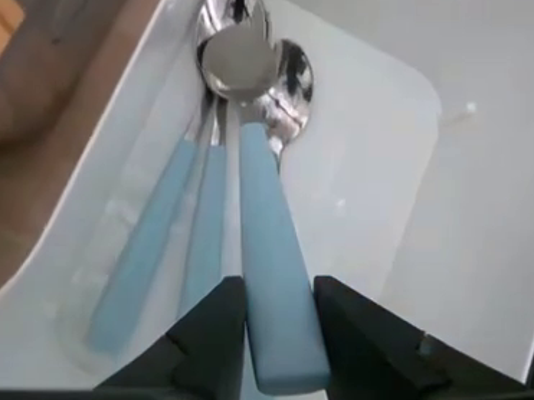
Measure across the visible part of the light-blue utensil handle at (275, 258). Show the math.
Actual span ≈ 1.4 cm
Endpoints: (242, 264), (301, 254)
Span in the image = sqrt((301 - 242)^2 + (264 - 254)^2) = 60 px
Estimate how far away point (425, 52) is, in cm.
19.7
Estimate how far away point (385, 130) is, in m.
0.21
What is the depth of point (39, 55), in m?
0.15
